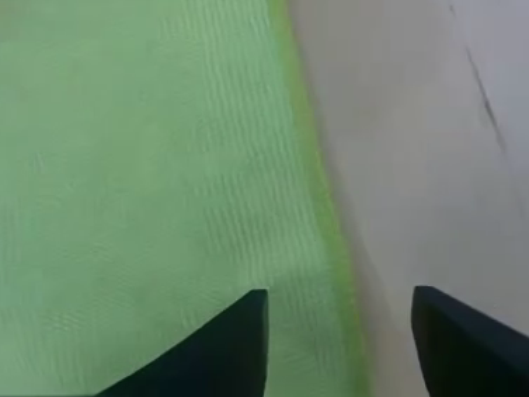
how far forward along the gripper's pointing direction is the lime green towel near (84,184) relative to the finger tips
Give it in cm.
2.8 cm.
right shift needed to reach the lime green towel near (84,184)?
No.
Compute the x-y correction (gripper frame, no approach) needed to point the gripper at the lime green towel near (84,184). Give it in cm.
7.0 cm left, then 2.3 cm up.
